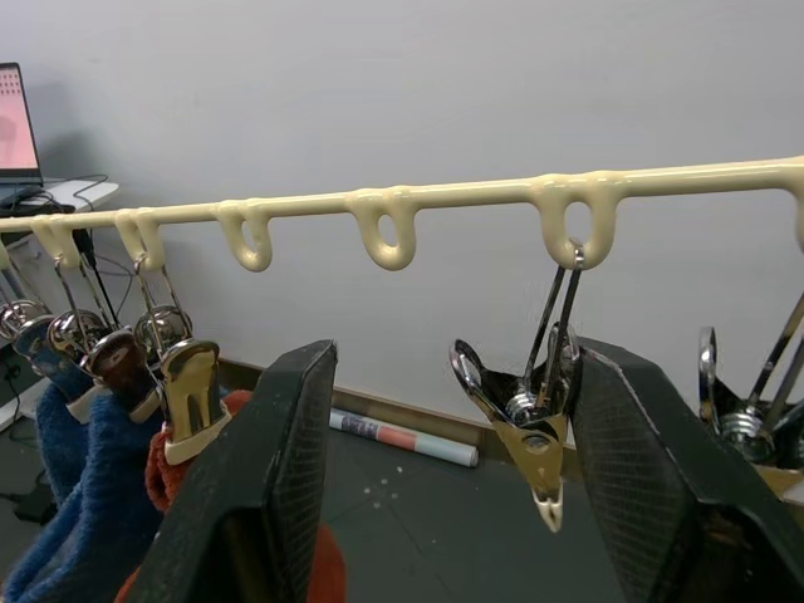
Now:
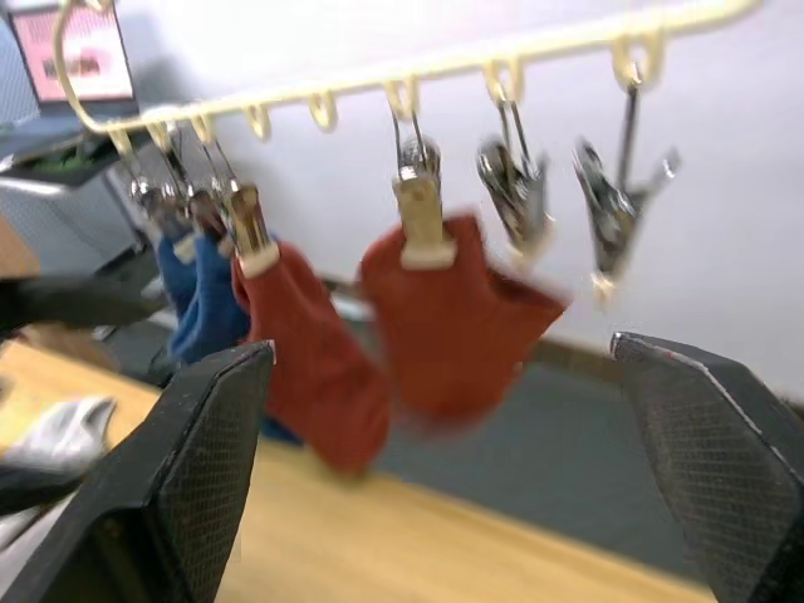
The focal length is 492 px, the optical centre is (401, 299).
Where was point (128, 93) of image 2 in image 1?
[31, 166]
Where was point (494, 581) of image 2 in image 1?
out of view
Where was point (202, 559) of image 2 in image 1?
on the gripper
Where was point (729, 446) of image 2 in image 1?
on the gripper
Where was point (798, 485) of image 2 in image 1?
on the gripper
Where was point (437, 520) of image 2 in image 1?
out of view
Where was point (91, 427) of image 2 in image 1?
out of view
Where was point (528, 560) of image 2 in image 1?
out of view
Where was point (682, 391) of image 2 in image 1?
on the gripper
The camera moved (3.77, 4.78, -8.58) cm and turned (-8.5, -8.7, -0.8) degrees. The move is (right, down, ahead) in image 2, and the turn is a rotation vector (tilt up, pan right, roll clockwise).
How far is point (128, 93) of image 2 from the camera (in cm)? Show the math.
Same point in image 1: (31, 166)
Lens distortion: small
Corrected for the turn = (31, 166) rotated by (8.5, 8.7, 0.8) degrees = (124, 96)
Parallax in x = 124 - 128 = -4 px, too small to triangulate
Depth by eye ~ 113.6 cm
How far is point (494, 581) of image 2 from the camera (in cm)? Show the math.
Same point in image 1: out of view, so can't triangulate
Depth by eye ~ 30.1 cm
